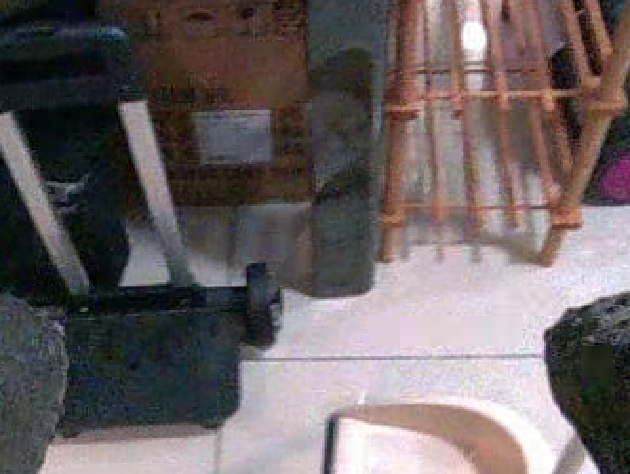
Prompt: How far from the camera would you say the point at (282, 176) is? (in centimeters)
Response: 108.8

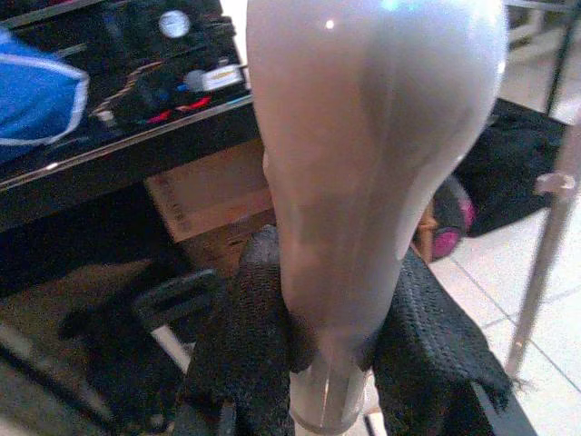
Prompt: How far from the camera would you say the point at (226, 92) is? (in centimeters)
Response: 53.4

